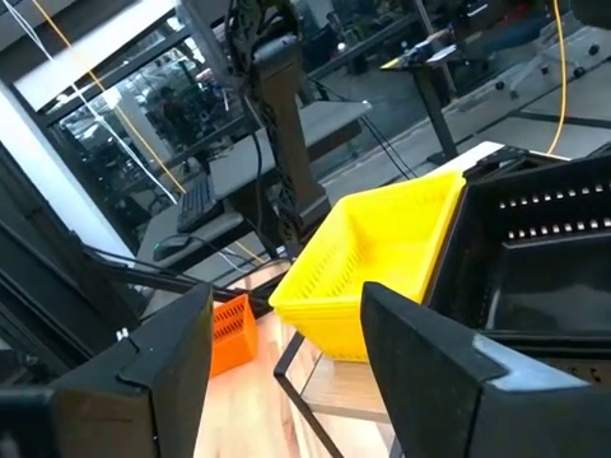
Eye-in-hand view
How far past the fingertips, in the pointing direction, is the yellow basket seen at (376, 243)? (Unit: cm) Round it.
27 centimeters along the approach axis.
How far do the fingertips need to slide left or right to match up with the yellow basket seen at (376, 243)? (Unit: cm) Round it.
From here, 11 centimeters to the right.
which way to nudge the arm for the black basket seen at (542, 274), left or right
The black basket seen at (542, 274)? right.
Compute the distance along the gripper's forward axis from the finger tips to the black basket seen at (542, 274). (Unit: cm) Round it.
Looks like 15 centimeters.
